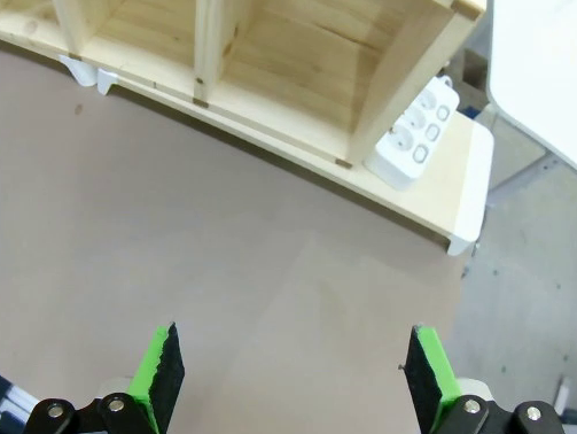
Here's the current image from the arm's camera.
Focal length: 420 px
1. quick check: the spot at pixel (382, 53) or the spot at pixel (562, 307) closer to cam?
spot at pixel (382, 53)
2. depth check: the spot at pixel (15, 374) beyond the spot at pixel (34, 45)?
nope
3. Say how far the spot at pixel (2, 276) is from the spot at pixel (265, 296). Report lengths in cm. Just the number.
33.5
